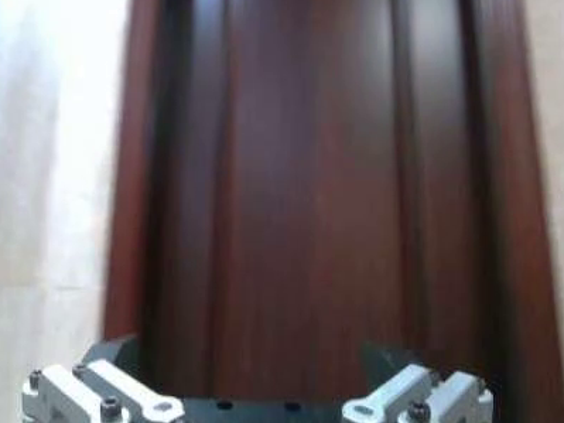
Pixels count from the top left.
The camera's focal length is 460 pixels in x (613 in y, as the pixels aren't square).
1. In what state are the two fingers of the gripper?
Open and spread apart
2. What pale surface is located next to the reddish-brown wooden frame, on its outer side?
A light-coloured wall-like surface
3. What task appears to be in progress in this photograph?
The gripper appears to be facing or approaching a dark wooden door.
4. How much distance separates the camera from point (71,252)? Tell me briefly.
Close to 94.2 cm.
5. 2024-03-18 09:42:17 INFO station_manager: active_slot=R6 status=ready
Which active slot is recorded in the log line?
The active slot recorded in the log line is R6.
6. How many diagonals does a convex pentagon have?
A convex pentagon has five diagonals.
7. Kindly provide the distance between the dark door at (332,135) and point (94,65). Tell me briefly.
Just about 57.2 cm.
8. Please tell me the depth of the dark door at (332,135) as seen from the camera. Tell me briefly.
I'd say 104.3 cm.
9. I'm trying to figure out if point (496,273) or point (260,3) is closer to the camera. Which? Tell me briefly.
Pretty sure it's point (496,273).
